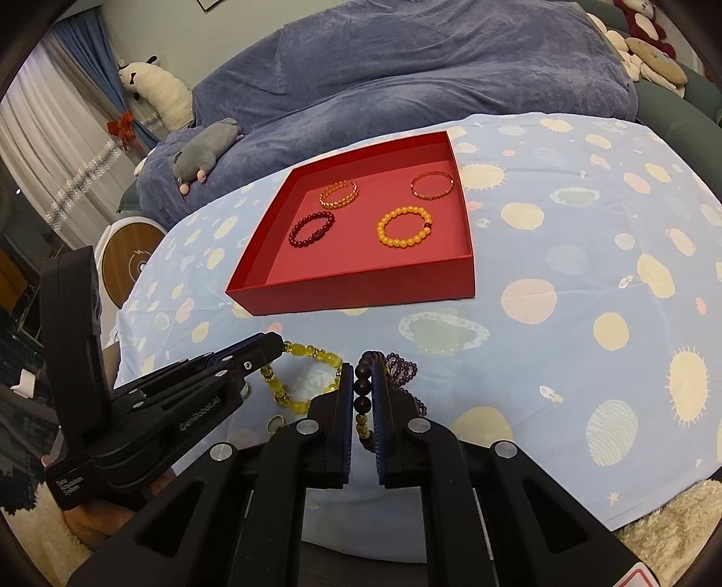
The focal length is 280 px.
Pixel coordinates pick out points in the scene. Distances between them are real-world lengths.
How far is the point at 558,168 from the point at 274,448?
0.404 m

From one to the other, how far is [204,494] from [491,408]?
0.583ft

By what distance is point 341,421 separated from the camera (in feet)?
0.267

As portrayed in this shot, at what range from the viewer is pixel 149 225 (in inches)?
40.48

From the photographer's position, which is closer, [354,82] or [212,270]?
[212,270]

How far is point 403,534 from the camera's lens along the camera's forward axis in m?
0.139

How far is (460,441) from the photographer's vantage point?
67 mm

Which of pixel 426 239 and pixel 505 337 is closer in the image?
pixel 505 337

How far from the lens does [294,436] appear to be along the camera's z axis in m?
0.070

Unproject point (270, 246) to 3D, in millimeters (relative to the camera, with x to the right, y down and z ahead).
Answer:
(-118, -74, 344)

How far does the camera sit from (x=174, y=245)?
575 millimetres

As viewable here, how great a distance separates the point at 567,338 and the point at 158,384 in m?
0.286

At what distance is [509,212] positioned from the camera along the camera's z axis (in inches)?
10.09

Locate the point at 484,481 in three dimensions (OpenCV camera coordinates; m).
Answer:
(0.034, 0.049, 0.061)

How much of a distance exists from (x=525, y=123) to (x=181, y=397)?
0.565 metres

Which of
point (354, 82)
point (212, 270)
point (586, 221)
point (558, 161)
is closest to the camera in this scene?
point (586, 221)

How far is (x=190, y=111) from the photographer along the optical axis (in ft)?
4.044
